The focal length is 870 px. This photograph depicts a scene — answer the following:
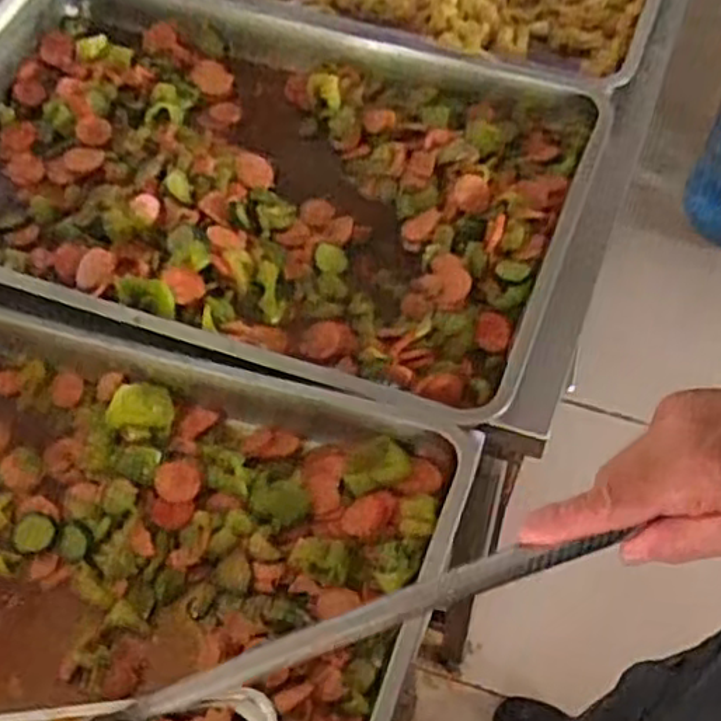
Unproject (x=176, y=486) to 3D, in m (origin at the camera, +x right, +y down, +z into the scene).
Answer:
(-0.145, 0.104, 0.689)

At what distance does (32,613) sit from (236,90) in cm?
57.4

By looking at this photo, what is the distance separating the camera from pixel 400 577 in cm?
63.5

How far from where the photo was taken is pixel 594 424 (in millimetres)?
1677

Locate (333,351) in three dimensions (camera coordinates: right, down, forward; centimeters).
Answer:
(-2.3, 0.0, 78.5)

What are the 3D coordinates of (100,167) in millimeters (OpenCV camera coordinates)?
(-249, -171, 917)

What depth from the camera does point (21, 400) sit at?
2.557 ft

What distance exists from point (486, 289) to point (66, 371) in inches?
14.50

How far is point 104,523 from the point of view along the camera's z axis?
0.678 meters

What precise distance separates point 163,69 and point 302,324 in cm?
37.8

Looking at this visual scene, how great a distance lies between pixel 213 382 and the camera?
28.80 inches

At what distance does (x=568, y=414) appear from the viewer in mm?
1683

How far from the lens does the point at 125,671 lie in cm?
62.1

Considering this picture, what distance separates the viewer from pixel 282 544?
663 mm

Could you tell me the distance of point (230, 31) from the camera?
3.395 feet

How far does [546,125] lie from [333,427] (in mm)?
397
